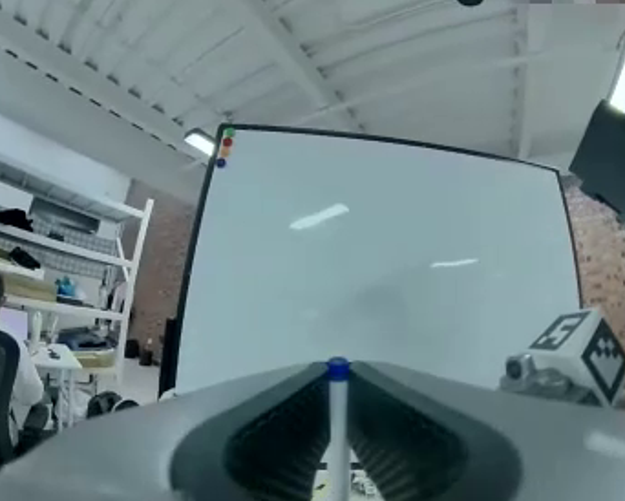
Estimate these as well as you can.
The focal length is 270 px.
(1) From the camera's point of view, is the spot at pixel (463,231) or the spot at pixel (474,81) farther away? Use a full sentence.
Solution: Out of the spot at pixel (474,81) and the spot at pixel (463,231), the one further from the camera is the spot at pixel (474,81).
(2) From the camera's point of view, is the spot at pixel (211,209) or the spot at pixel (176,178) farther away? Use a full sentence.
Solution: Out of the spot at pixel (176,178) and the spot at pixel (211,209), the one further from the camera is the spot at pixel (176,178).
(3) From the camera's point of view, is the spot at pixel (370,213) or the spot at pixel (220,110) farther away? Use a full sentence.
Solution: Out of the spot at pixel (220,110) and the spot at pixel (370,213), the one further from the camera is the spot at pixel (220,110).
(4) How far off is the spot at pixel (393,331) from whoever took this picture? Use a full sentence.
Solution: From the viewpoint of this photo, the spot at pixel (393,331) is 63.1 cm away.
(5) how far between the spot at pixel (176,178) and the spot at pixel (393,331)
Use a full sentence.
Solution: The direct distance between the spot at pixel (176,178) and the spot at pixel (393,331) works out to 312.1 cm.
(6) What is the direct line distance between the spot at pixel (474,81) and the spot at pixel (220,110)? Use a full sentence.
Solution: The spot at pixel (220,110) lies at a distance from the spot at pixel (474,81) of about 212.7 cm.
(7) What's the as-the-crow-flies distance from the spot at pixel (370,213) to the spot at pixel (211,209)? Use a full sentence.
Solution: The distance separating the spot at pixel (370,213) and the spot at pixel (211,209) is roughly 41.5 cm.
